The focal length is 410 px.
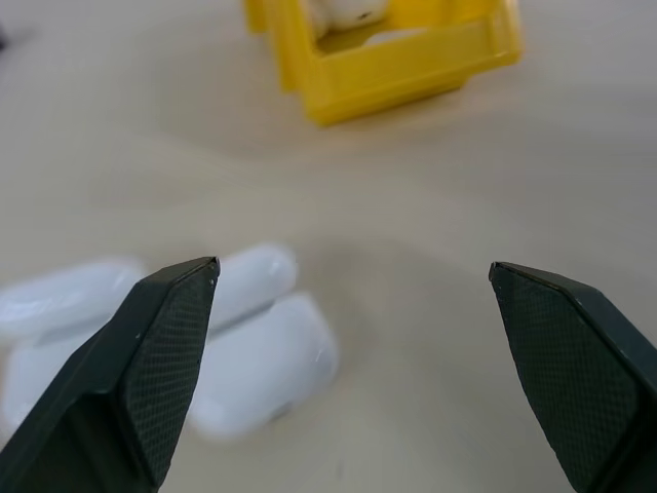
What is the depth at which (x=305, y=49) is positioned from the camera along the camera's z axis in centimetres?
18.8

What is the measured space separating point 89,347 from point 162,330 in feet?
0.04

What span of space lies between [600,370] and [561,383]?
1.0 centimetres

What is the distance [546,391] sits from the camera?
77mm

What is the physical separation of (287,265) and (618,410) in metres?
0.13

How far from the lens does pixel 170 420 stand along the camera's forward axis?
0.07m

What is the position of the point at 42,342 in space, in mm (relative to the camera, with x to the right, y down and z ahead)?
(-99, 33, 139)

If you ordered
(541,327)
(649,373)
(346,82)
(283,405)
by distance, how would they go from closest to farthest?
(649,373) → (541,327) → (283,405) → (346,82)

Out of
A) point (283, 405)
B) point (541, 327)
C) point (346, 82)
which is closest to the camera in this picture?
point (541, 327)

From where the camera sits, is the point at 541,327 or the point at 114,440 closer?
the point at 114,440

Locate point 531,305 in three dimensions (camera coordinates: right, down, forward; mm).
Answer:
(43, 12, 84)

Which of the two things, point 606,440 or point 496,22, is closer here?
point 606,440

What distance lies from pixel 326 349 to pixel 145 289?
8.4 centimetres

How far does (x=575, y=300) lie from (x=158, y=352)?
0.240 ft

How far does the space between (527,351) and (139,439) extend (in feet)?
0.25

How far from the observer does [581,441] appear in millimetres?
67

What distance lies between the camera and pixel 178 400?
2.89 inches

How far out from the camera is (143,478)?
0.208 feet

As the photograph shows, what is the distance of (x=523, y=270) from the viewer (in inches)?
3.59

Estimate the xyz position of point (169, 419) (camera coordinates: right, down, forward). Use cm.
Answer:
(-2.8, 3.0, 7.0)

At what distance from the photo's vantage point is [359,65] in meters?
0.19

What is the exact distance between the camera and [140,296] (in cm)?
7.2

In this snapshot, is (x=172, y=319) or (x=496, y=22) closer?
(x=172, y=319)
